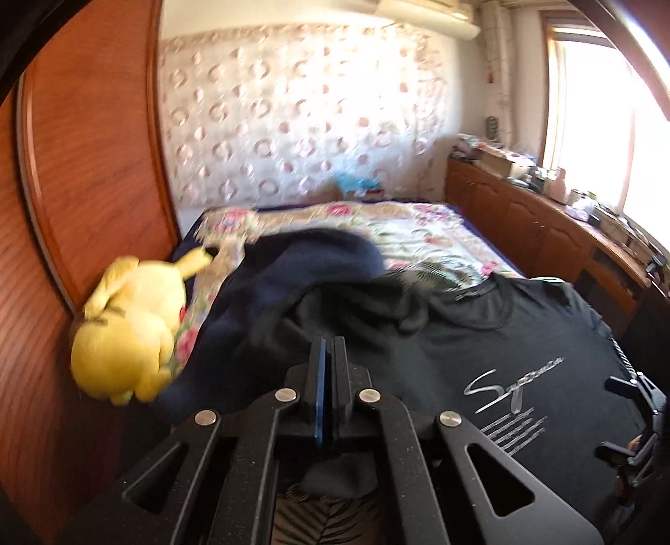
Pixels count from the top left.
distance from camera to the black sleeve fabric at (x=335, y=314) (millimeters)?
210 millimeters.
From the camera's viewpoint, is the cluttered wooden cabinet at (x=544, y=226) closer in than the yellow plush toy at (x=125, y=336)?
No.
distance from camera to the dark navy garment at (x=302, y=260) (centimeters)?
26.4 centimeters.
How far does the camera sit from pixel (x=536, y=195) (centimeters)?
120.0 centimeters.
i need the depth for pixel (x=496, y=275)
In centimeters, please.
40.7 centimeters.
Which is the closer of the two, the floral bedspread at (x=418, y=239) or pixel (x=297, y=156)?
The floral bedspread at (x=418, y=239).
